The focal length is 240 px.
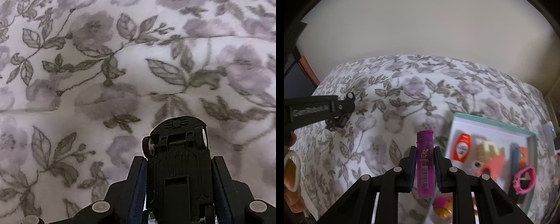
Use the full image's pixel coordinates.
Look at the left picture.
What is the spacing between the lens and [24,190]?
0.765 ft

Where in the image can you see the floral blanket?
(101,70)

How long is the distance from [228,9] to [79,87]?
0.785 feet

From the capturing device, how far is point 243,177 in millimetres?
217

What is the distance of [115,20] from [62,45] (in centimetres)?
8.3

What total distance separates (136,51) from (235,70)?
4.84 inches

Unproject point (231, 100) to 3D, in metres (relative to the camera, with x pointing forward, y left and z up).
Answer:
(0.249, -0.105, 0.013)

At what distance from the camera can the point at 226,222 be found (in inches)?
2.95

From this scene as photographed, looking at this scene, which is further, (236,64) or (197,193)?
(236,64)

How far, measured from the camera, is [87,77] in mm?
281

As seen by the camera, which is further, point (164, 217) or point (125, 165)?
point (125, 165)

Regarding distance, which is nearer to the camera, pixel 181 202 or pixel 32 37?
pixel 181 202

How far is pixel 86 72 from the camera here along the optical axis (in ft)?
0.931

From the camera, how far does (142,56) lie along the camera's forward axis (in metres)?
0.279

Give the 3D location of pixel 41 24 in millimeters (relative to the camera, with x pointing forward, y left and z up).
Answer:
(330, 157, 133)

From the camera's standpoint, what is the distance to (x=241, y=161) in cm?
22.4

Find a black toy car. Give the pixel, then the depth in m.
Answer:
(178, 186), 0.104 m

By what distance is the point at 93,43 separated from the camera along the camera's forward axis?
30.1cm

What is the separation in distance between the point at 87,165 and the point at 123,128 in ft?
0.181
